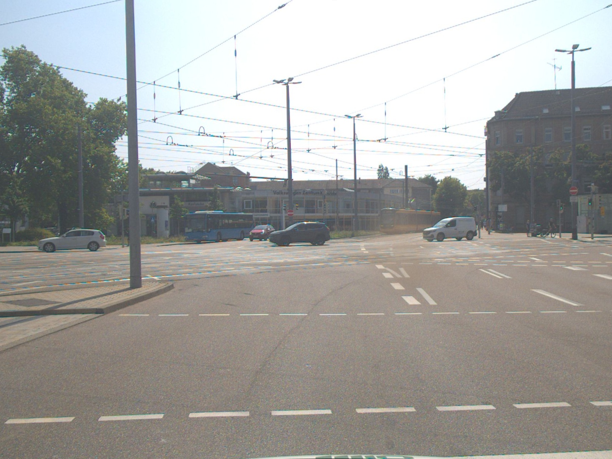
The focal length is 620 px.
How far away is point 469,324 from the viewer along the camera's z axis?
31.7ft

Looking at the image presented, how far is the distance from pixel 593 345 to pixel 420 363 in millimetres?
2733

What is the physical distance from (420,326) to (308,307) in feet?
9.50

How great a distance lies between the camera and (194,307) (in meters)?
11.9

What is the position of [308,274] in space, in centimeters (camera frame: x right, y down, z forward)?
(7, 132, 1918)

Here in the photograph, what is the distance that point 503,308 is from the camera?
466 inches

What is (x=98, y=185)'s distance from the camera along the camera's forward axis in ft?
237

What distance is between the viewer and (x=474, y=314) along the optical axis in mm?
10893

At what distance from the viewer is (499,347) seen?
7894 millimetres

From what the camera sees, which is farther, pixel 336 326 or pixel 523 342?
pixel 336 326

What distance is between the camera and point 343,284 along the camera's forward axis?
644 inches

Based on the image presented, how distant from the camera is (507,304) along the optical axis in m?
12.3

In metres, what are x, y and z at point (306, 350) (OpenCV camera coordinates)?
(0.01, 1.44, 7.78)

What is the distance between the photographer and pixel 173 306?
39.6ft

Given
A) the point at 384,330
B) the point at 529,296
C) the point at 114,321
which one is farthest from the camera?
the point at 529,296

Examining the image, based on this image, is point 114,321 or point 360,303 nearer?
point 114,321

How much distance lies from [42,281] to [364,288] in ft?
31.6

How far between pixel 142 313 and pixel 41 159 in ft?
187

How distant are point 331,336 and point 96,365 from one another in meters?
3.23

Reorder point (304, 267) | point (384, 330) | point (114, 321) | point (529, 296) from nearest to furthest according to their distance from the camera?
point (384, 330) → point (114, 321) → point (529, 296) → point (304, 267)

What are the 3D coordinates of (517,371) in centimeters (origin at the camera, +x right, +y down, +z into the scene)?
(225, 144, 649)

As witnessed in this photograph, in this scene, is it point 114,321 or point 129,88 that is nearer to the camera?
point 114,321

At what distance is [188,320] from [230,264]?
1395 centimetres
